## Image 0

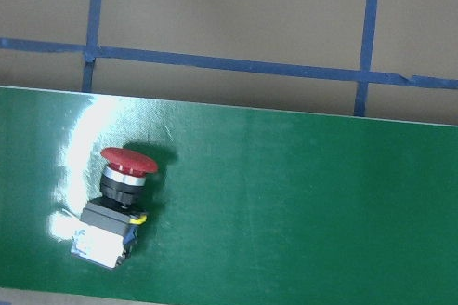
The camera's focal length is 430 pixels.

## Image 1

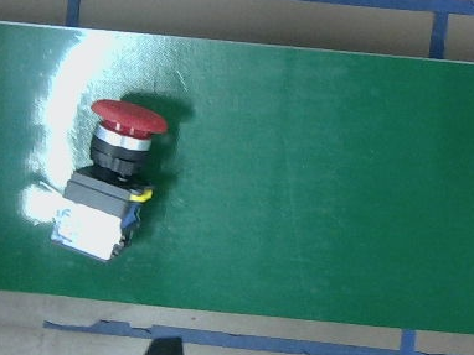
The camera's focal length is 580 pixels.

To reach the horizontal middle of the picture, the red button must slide right.
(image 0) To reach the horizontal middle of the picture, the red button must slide right.
